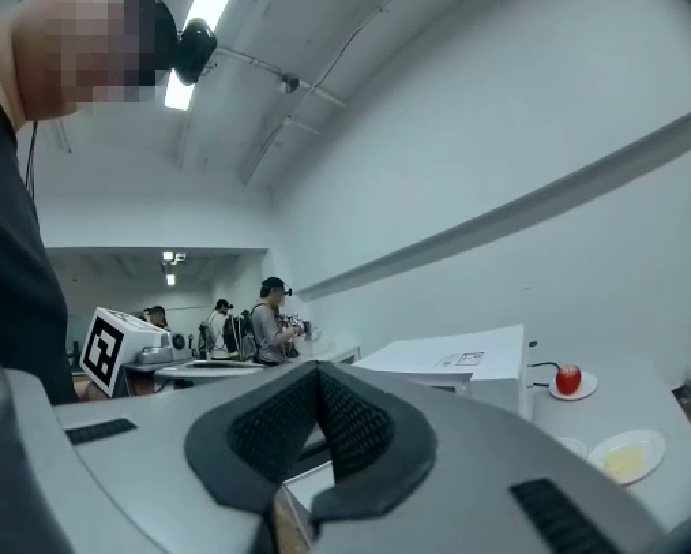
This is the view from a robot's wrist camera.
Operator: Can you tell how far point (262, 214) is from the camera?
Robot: I'd say 2686 millimeters.
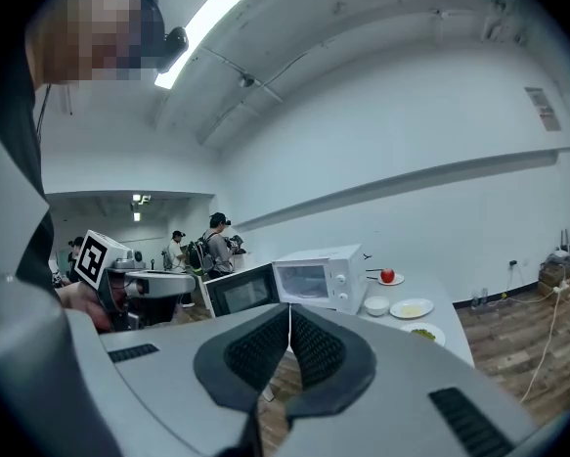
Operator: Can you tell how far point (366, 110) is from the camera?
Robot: I'd say 1197 millimeters.
